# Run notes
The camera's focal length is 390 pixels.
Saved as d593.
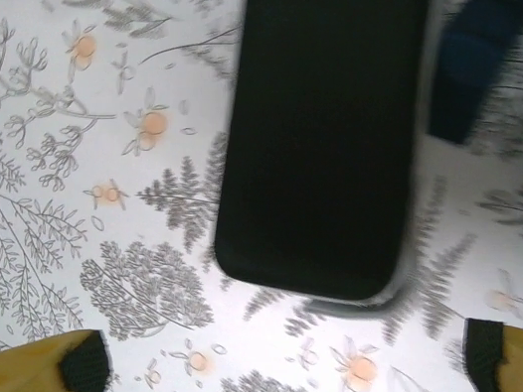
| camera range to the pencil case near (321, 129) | 136 millimeters |
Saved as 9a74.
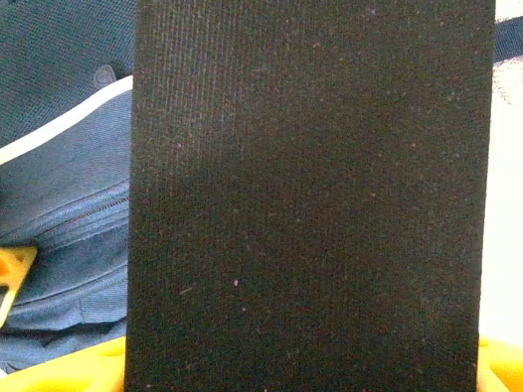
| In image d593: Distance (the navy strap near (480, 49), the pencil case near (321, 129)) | 76 millimeters |
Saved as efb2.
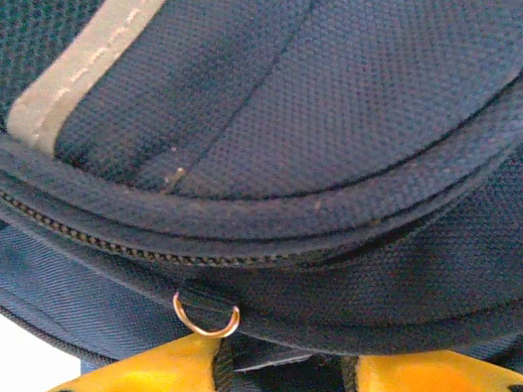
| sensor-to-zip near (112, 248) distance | 77 millimeters |
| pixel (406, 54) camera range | 64 millimeters |
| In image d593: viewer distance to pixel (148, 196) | 201 millimeters |
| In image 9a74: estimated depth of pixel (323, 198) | 62 millimeters |
